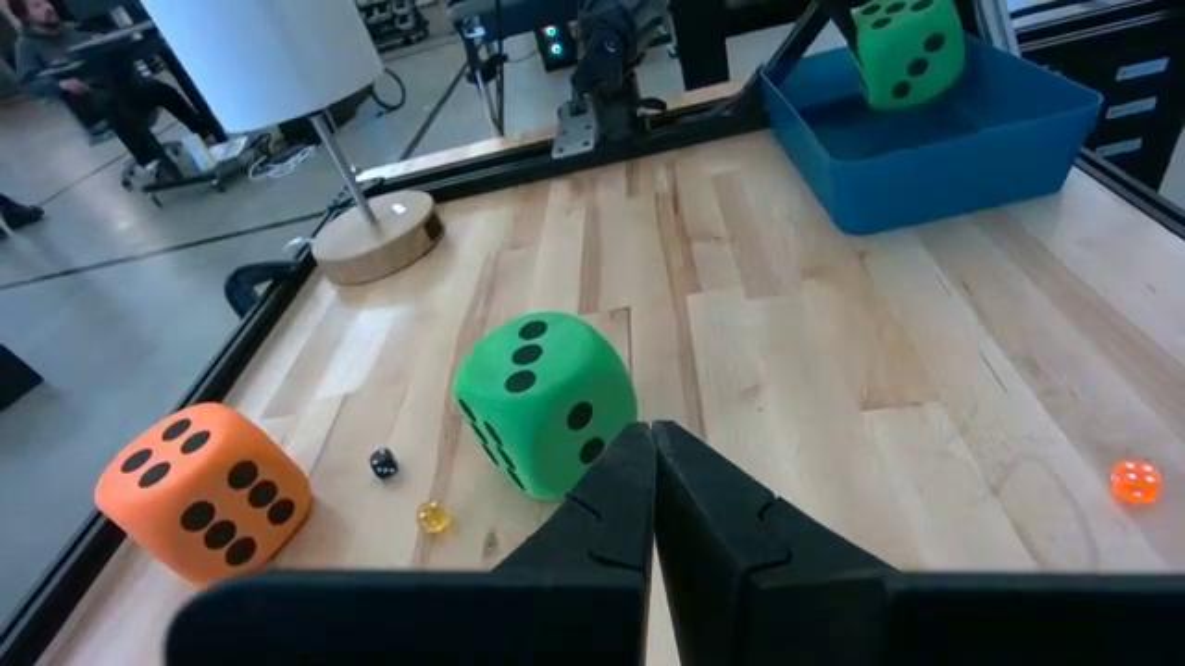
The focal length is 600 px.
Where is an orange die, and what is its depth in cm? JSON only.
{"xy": [204, 493], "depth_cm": 32.4}
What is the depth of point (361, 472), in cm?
40.5
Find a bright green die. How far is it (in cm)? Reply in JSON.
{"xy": [911, 49], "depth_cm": 51.7}
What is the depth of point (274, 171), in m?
4.066
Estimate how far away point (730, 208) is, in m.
0.551
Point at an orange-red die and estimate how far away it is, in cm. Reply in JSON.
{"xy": [1134, 474], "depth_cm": 26.5}
